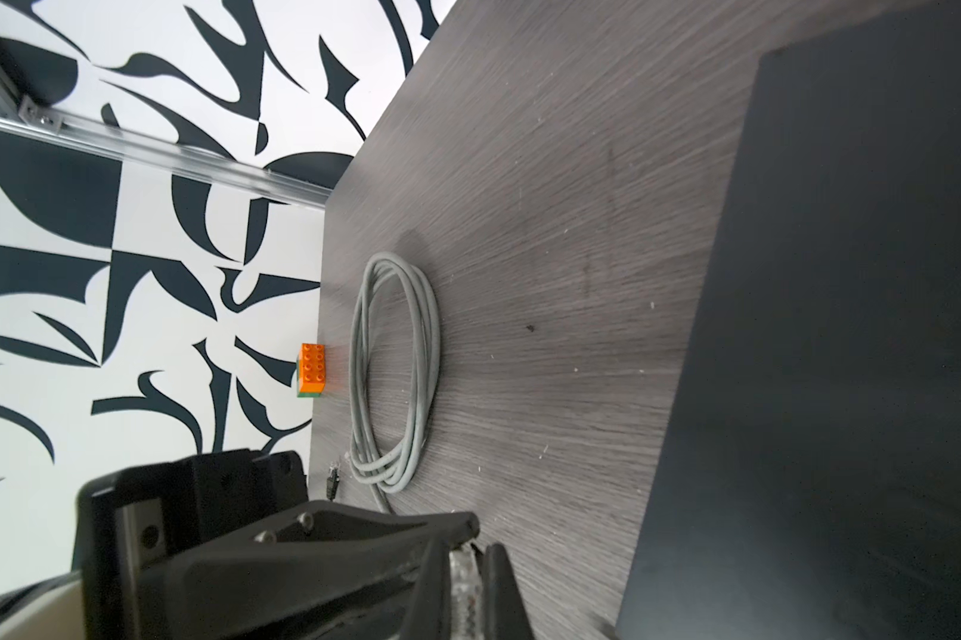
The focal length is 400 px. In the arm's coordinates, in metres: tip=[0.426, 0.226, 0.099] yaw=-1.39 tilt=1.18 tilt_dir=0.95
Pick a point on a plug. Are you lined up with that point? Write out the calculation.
Plug: at (468, 589)
Where the gripper would land if it went straight down: (633, 536)
Gap right in the image: about 0.015 m (as if seen from straight overhead; perspective puts the point's pixel left of the landing spot)
Gap up in the image: about 0.000 m
Image right, in the arm's axes = (cos(yaw), sin(yaw)) = (cos(-1.39), sin(-1.39)) = (0.180, -0.984)
Image up, in the arm's axes = (-sin(yaw), cos(yaw)) = (0.984, 0.180)
Move = gap right * image right + gap up * image up = 0.015 * (0.180, -0.984) + 0.000 * (0.984, 0.180) = (0.003, -0.015) m
Goal = tip + move = (0.426, 0.226) + (0.003, -0.015) = (0.429, 0.211) m
Distance to move = sqrt(0.003^2 + (-0.015)^2) = 0.015 m
Lined up (within 0.02 m)? 0.015 < 0.02, so yes
